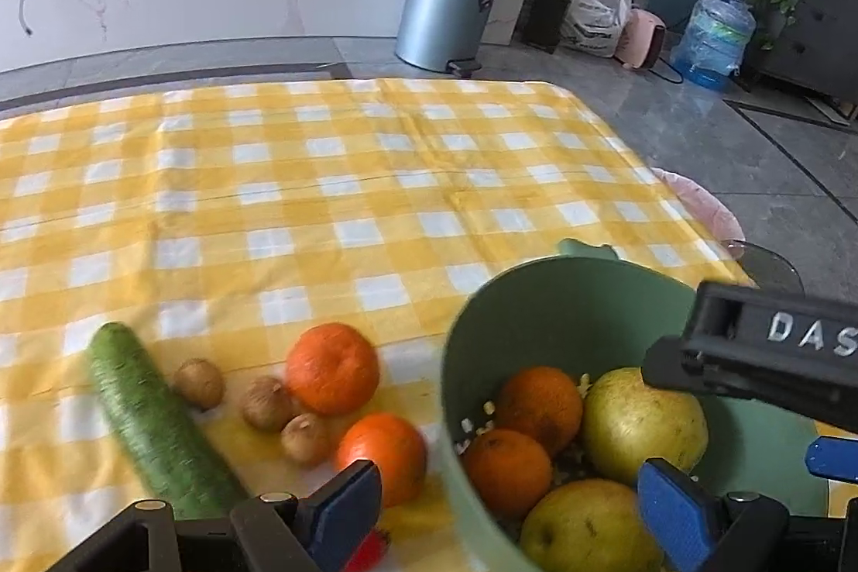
Question: Is the orange at (332,372) sitting left or right of the cucumber in the photo?
Answer: Right

Question: Would the orange at (332,372) turn out too wide for fingers spreading to 3.1 inches? (yes/no)
Answer: No

Question: Can you tell me if the orange at (332,372) is right or left of the small brown fruit at (198,383) in this shot?
Answer: Right

